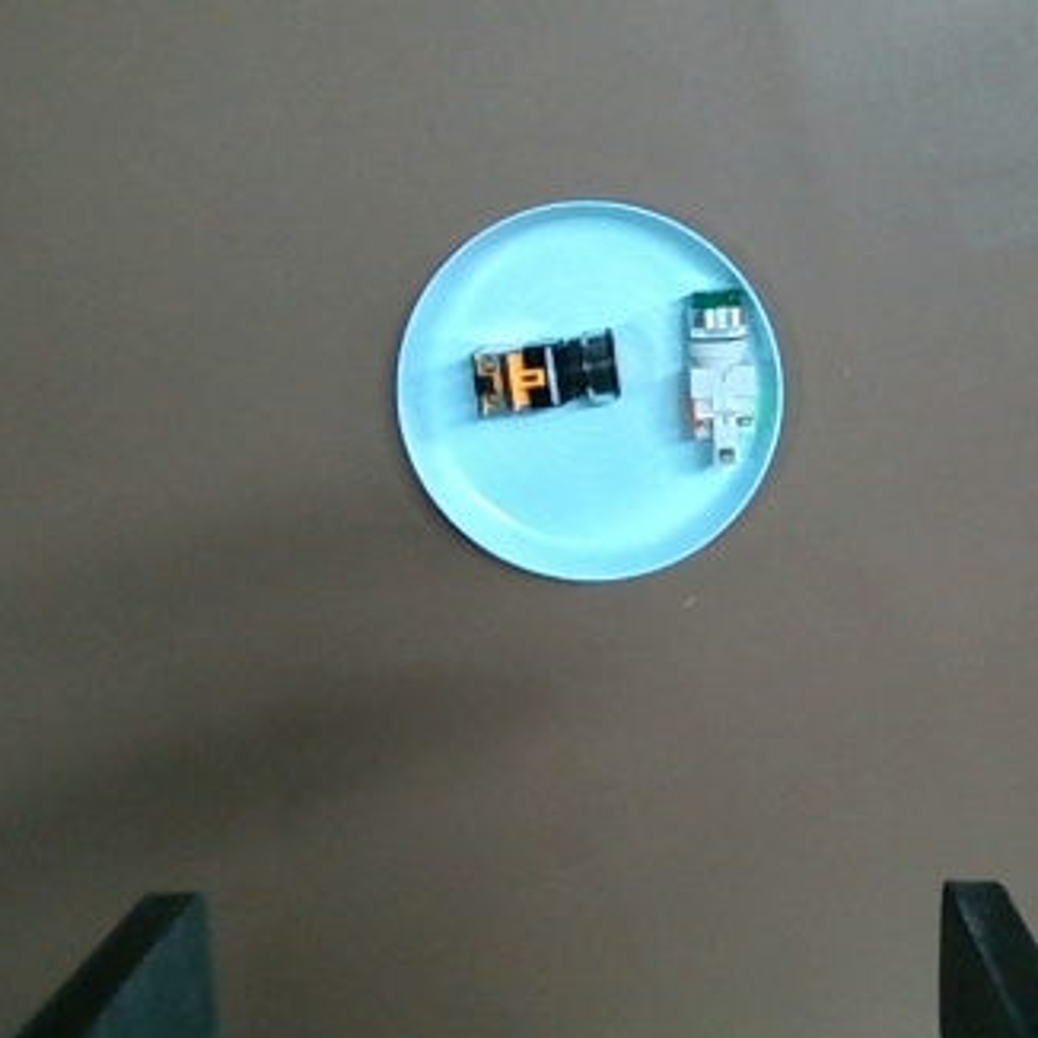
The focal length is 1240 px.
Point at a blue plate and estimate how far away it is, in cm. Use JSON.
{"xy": [558, 501], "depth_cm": 61.2}
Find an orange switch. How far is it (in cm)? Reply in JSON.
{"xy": [546, 377], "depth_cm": 57.5}
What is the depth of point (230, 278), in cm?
59.0
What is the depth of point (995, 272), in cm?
59.0
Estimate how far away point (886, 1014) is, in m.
0.68
